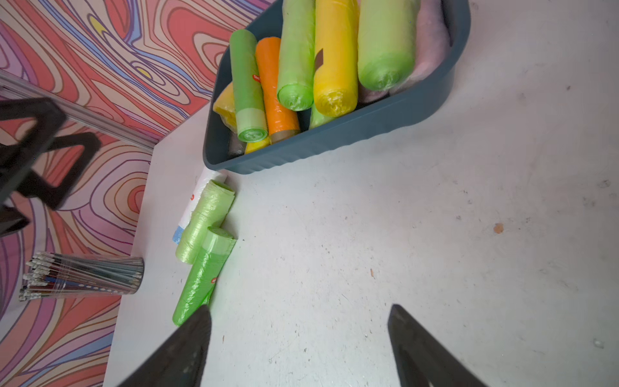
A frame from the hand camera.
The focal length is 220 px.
[request] Depth-wise, how much farther is the surface at (498, 77) than the surface at (446, 68)? Tell me briefly.
[reply] Roughly 4.0 cm farther from the camera.
[request] Of the surface at (99, 161) and the surface at (387, 57), which is a longer way from the camera? Answer in a sentence.
[reply] The surface at (99, 161) lies farther out.
[request] How far is the surface at (370, 74) from me, looking through this camera? Answer in a sentence.
[reply] It's 19.9 cm away.
[request] i need the depth for the surface at (423, 317)
Tell me briefly.
[reply] Roughly 19.1 cm from the viewpoint.
[request] So how far away from us is the surface at (410, 62) in this picture? Answer in a sentence.
[reply] That's 18.7 cm.
